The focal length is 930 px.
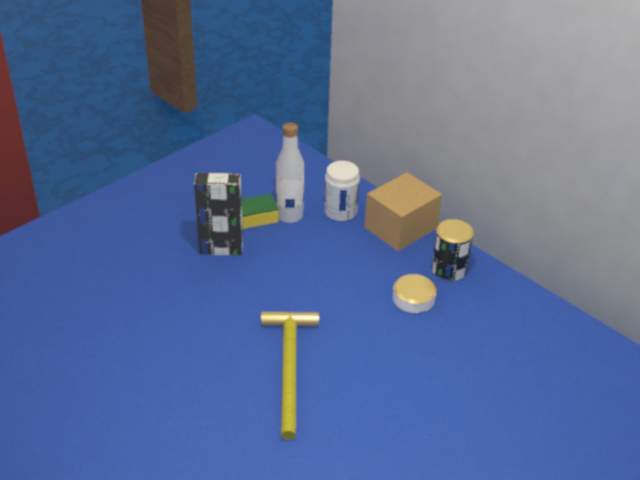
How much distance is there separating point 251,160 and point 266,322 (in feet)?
1.861

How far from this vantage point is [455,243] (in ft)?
6.086

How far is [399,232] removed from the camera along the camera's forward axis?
1.960 metres

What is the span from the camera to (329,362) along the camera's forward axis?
174.1 cm

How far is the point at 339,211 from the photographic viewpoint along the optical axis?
2042 mm

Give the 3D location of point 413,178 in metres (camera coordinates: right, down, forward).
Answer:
(0.204, -0.134, 2.036)

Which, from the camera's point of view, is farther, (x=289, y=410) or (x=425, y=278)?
(x=425, y=278)

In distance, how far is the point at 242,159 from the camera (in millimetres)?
2239

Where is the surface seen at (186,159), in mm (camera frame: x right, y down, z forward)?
(-320, -193, 2233)

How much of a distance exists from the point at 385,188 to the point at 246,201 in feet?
1.007

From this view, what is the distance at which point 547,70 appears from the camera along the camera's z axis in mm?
2023

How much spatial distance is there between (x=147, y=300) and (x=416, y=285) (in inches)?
21.16

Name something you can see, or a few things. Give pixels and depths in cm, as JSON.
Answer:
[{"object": "jar", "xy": [341, 191], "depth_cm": 200.6}, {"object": "box", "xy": [402, 211], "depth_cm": 194.5}]

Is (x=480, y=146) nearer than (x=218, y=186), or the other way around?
(x=218, y=186)

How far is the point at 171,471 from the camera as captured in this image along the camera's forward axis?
1545mm

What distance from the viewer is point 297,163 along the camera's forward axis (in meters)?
1.970

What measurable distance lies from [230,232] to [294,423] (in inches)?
19.09

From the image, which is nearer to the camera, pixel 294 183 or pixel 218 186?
pixel 218 186
